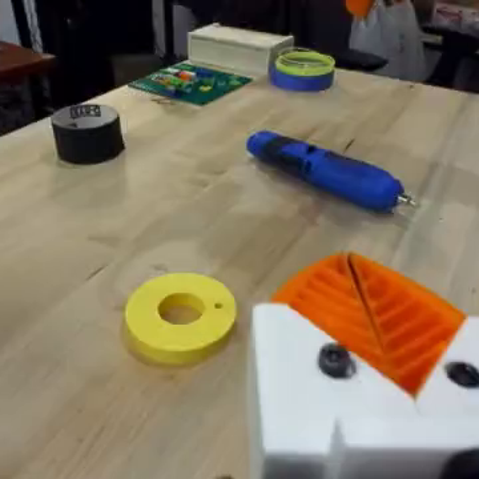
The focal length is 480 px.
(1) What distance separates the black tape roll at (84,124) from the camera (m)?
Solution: 0.612 m.
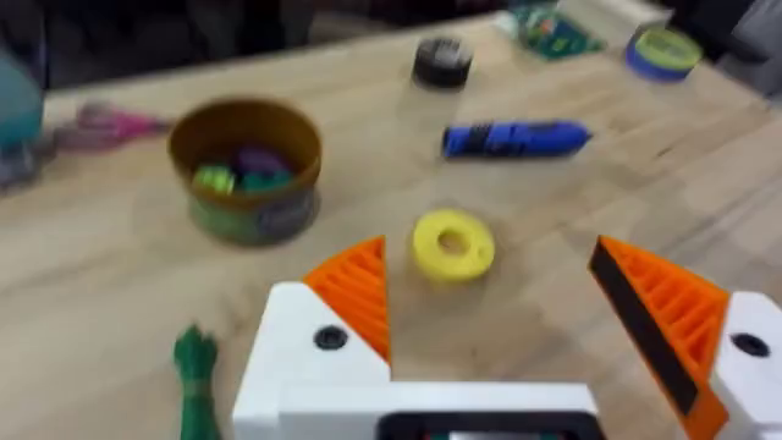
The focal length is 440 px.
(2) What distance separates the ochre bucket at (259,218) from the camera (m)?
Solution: 0.400 m.
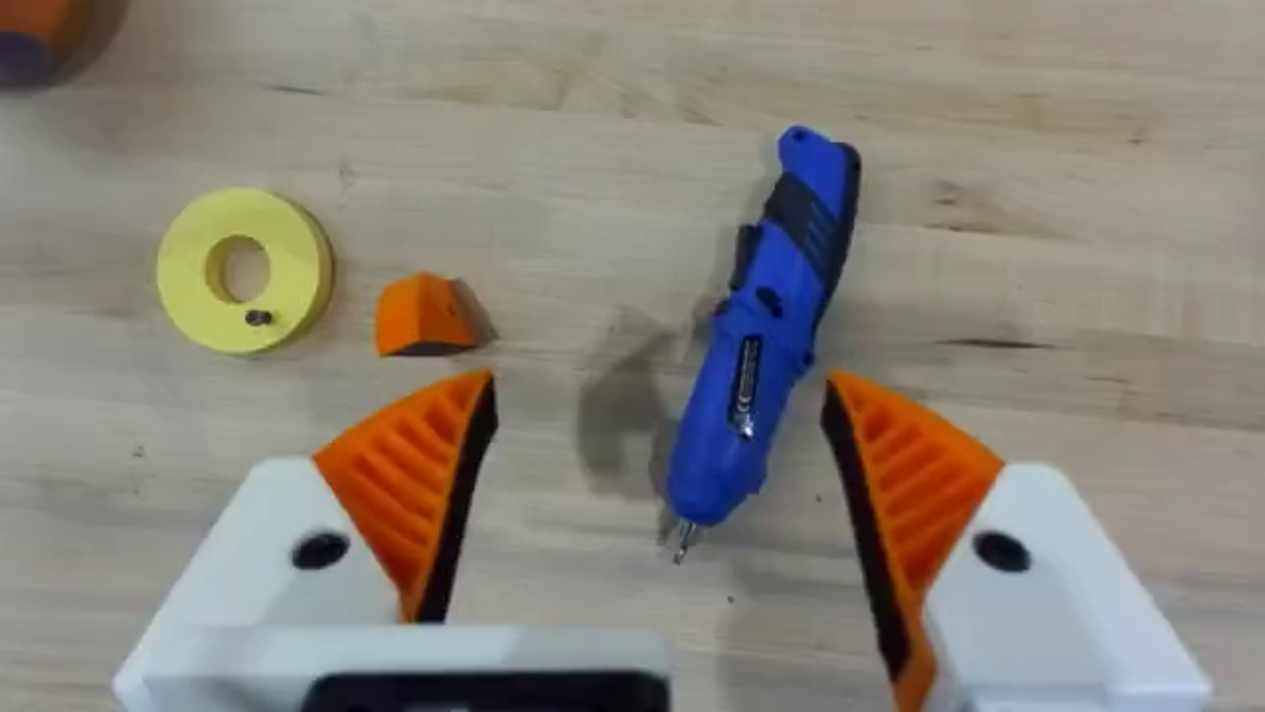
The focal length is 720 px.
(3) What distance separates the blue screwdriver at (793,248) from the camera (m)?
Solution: 0.355 m.
